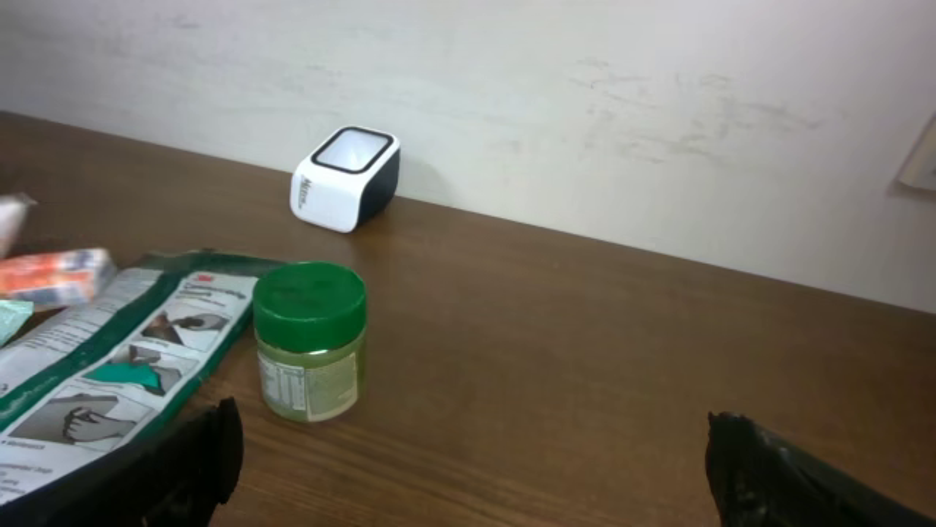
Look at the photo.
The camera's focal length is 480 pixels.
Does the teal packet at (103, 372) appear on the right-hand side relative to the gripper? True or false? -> False
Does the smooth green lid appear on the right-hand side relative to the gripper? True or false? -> False
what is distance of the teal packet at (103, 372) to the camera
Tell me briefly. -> 11.6 in or so.
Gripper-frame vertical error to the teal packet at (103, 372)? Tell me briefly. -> Move 4.5 in down.
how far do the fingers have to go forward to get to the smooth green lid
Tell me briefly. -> 6.8 in from the fingertips.
